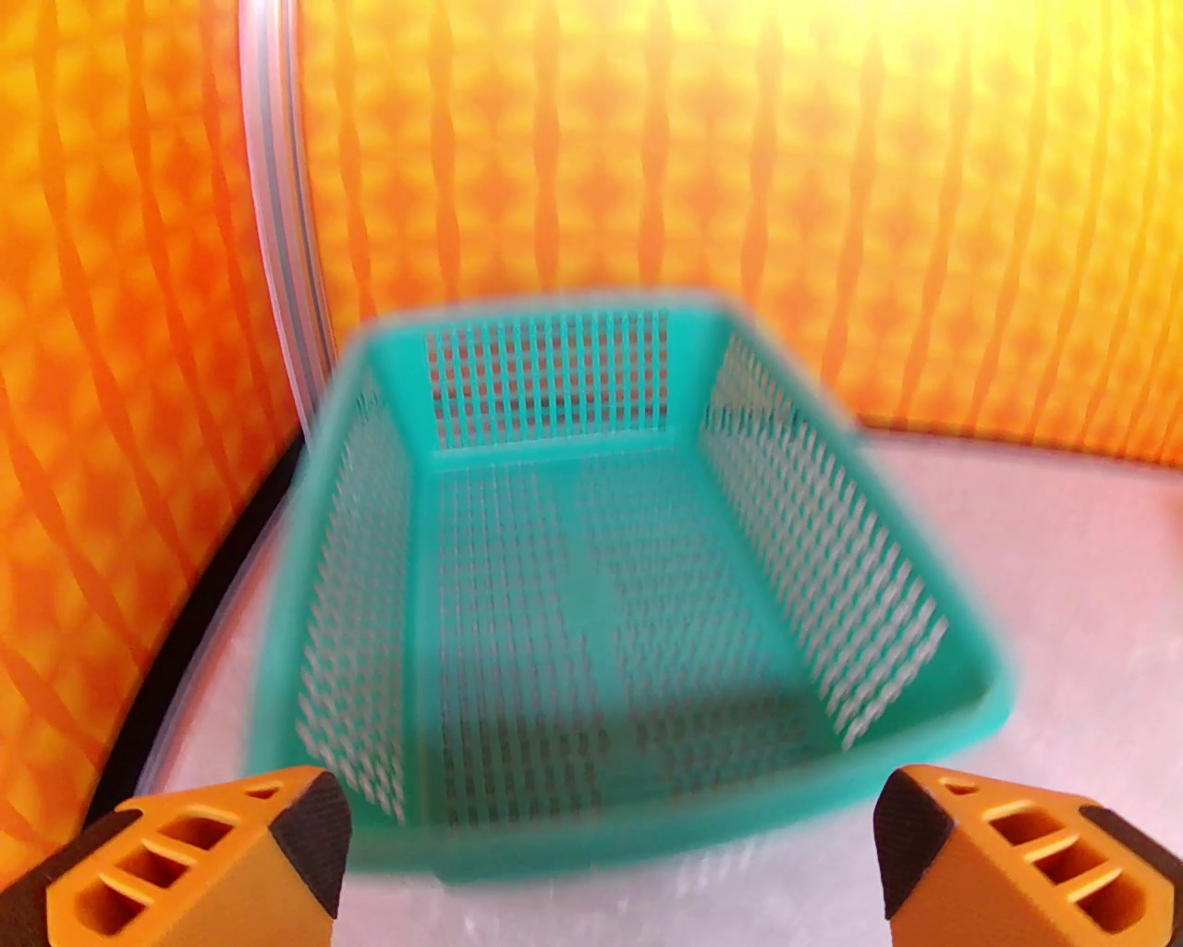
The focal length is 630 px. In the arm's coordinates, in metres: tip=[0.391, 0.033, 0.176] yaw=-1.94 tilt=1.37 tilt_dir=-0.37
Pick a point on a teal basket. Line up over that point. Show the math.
Teal basket: pixel (605, 596)
Spot straight below the gripper: (570, 882)
Error right in the image ≈ 0.021 m
Error up in the image ≈ 0.186 m
Image right, in the arm's axes = (cos(yaw), sin(yaw)) = (cos(-1.94), sin(-1.94)) = (-0.361, -0.933)
Image up, in the arm's axes = (-sin(yaw), cos(yaw)) = (0.933, -0.361)
Move = error right * image right + error up * image up = 0.021 * (-0.361, -0.933) + 0.186 * (0.933, -0.361) = (0.166, -0.087) m
Goal = tip + move = (0.391, 0.033) + (0.166, -0.087) = (0.557, -0.054) m
Length of the move = sqrt(0.166^2 + (-0.087)^2) = 0.187 m
Already lined up (within 0.02 m)? 0.187 >= 0.02, so no
